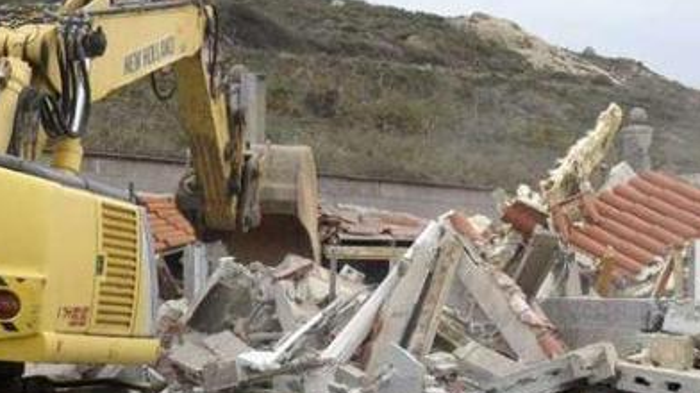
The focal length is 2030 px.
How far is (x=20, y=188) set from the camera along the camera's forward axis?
34.6ft

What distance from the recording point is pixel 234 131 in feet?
53.2

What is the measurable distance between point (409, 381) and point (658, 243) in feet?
12.9

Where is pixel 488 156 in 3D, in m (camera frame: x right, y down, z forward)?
(2.80, -0.81, 41.16)

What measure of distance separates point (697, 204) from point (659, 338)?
5.59m

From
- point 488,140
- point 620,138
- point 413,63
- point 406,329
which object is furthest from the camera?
point 413,63

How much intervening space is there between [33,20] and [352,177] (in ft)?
51.7

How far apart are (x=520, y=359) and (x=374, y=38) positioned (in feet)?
163

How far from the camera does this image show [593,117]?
182 ft

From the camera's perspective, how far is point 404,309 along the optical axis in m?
15.1

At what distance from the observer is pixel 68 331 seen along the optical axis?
10.7 m

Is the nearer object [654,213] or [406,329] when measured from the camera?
[406,329]

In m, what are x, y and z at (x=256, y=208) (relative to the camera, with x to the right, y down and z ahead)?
(-0.77, 0.10, 16.75)

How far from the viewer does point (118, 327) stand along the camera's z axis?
37.1 feet

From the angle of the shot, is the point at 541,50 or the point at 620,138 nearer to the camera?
the point at 620,138

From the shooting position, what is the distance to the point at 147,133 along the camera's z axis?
33.9 m

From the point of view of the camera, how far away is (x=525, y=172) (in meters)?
38.6

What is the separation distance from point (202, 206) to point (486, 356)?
3339 millimetres

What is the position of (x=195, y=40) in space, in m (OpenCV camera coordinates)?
(-1.10, -1.11, 14.46)

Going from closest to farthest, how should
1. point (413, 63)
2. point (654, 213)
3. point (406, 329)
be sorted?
point (406, 329), point (654, 213), point (413, 63)

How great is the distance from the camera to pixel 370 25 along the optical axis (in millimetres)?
67152

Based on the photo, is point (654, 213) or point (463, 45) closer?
point (654, 213)

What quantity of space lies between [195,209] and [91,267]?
6.09 metres
